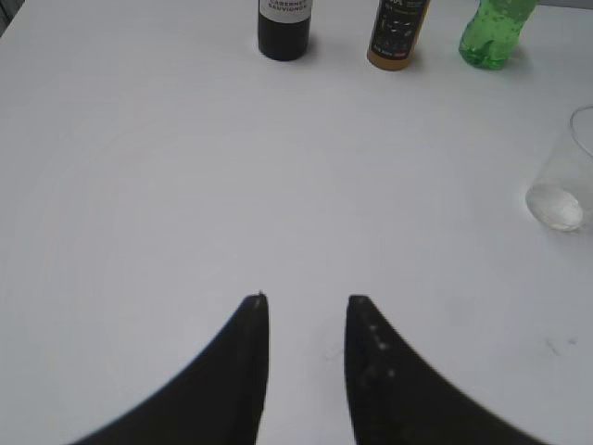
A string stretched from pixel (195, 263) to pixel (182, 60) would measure 280 millimeters.
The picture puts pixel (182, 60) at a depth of 542 millimeters.
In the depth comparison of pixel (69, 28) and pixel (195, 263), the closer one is pixel (195, 263).
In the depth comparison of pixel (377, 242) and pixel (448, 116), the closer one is pixel (377, 242).
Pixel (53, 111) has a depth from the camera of 480 millimeters.
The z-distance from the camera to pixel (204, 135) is 468 millimeters.
